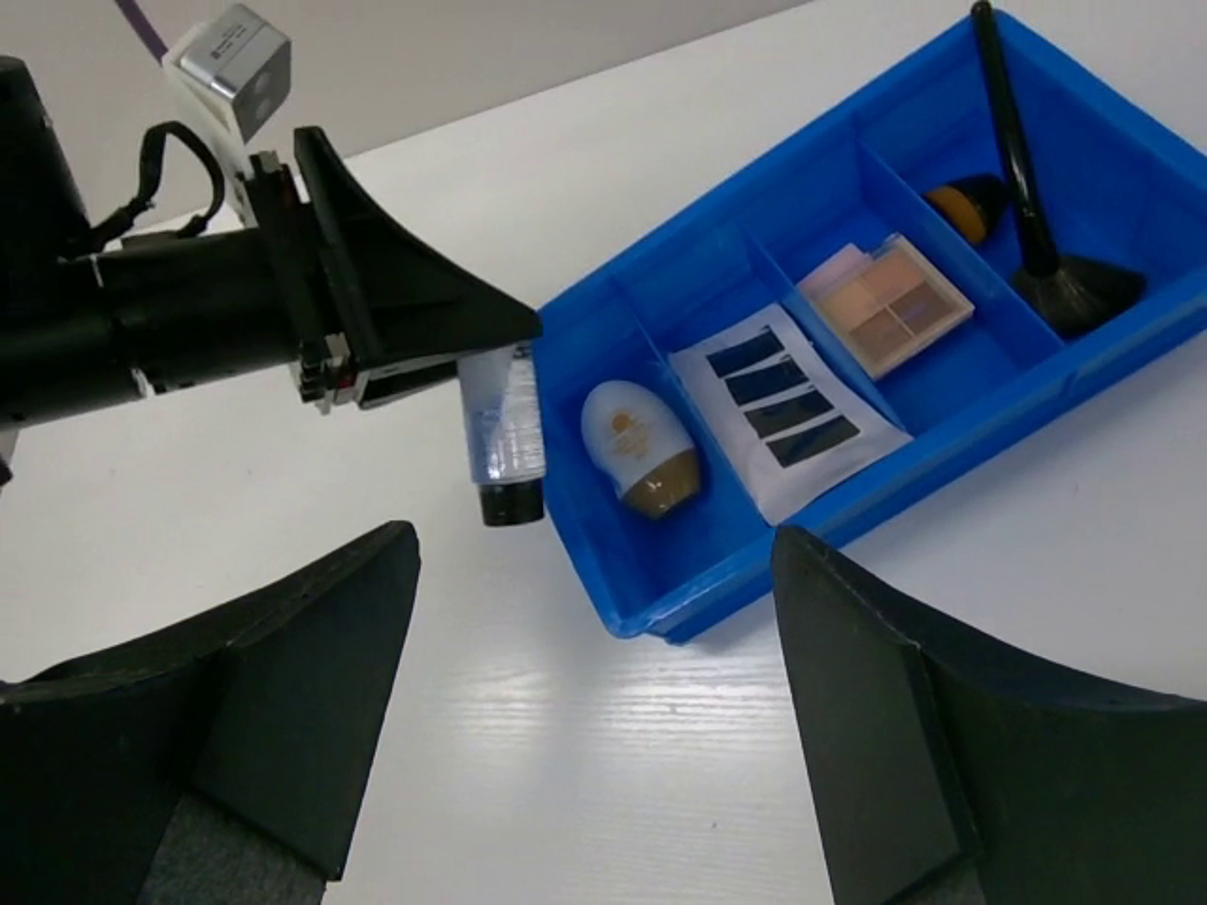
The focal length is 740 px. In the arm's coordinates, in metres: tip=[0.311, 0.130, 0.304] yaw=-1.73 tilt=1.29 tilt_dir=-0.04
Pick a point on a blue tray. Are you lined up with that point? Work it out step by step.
Blue tray: at (1121, 180)
Going straight down, the gripper lands at: (822, 672)
Error right in the image ≈ 0.180 m
Error up in the image ≈ 0.226 m
Image right, in the arm's axes = (cos(yaw), sin(yaw)) = (cos(-1.73), sin(-1.73)) = (-0.159, -0.987)
Image up, in the arm's axes = (-sin(yaw), cos(yaw)) = (0.987, -0.159)
Move = error right × image right + error up × image up = 0.180 × (-0.159, -0.987) + 0.226 × (0.987, -0.159) = (0.194, -0.214) m
Goal = tip + move = (0.311, 0.130) + (0.194, -0.214) = (0.505, -0.084) m
Distance to move = √(0.194² + (-0.214)²) = 0.289 m
Lined up (within 0.02 m)? 0.289 ≥ 0.02, so no
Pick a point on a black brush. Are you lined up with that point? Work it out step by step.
Black brush: at (1070, 291)
Going straight down, the gripper lands at: (822, 672)
Error right in the image ≈ 0.154 m
Error up in the image ≈ 0.191 m
Image right, in the arm's axes = (cos(yaw), sin(yaw)) = (cos(-1.73), sin(-1.73)) = (-0.159, -0.987)
Image up, in the arm's axes = (-sin(yaw), cos(yaw)) = (0.987, -0.159)
Move = error right × image right + error up × image up = 0.154 × (-0.159, -0.987) + 0.191 × (0.987, -0.159) = (0.164, -0.182) m
Goal = tip + move = (0.311, 0.130) + (0.164, -0.182) = (0.475, -0.052) m
Distance to move = √(0.164² + (-0.182)²) = 0.245 m
Lined up (within 0.02 m)? 0.245 ≥ 0.02, so no
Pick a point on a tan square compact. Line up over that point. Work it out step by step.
Tan square compact: at (887, 302)
Going straight down, the gripper lands at: (822, 672)
Error right in the image ≈ 0.061 m
Error up in the image ≈ 0.198 m
Image right, in the arm's axes = (cos(yaw), sin(yaw)) = (cos(-1.73), sin(-1.73)) = (-0.159, -0.987)
Image up, in the arm's axes = (-sin(yaw), cos(yaw)) = (0.987, -0.159)
Move = error right × image right + error up × image up = 0.061 × (-0.159, -0.987) + 0.198 × (0.987, -0.159) = (0.186, -0.092) m
Goal = tip + move = (0.311, 0.130) + (0.186, -0.092) = (0.497, 0.038) m
Distance to move = √(0.186² + (-0.092)²) = 0.208 m
Lined up before the move (within 0.02 m)? 0.208 ≥ 0.02, so no
